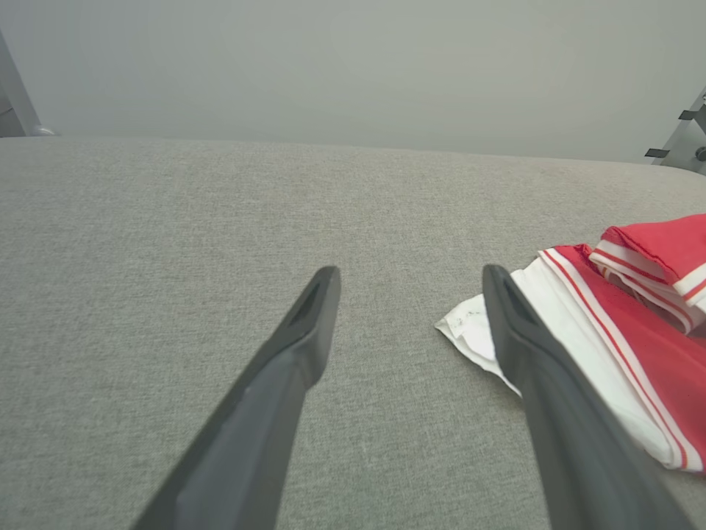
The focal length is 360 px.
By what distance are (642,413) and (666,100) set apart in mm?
772

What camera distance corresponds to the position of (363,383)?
0.192 metres

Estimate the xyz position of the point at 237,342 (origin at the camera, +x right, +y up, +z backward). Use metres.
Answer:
(-0.062, -0.042, -0.203)

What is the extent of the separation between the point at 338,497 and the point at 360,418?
3.5cm

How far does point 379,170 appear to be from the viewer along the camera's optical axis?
0.354 metres

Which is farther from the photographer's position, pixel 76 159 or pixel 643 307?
pixel 76 159

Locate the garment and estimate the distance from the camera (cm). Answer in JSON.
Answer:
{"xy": [697, 346], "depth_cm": 19.4}

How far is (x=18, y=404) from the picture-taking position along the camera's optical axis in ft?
0.573

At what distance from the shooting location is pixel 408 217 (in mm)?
293

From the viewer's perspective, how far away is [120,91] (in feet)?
1.800

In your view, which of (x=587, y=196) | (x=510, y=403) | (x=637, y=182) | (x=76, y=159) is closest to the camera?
(x=510, y=403)

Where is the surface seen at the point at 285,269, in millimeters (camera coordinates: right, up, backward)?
(-43, -2, -241)

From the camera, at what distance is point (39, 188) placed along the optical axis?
286 millimetres

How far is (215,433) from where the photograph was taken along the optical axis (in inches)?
2.53

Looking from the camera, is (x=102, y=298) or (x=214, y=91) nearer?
(x=102, y=298)

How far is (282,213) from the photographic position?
283 mm

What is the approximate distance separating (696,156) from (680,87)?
1.395 metres

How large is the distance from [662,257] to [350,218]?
8.51 inches
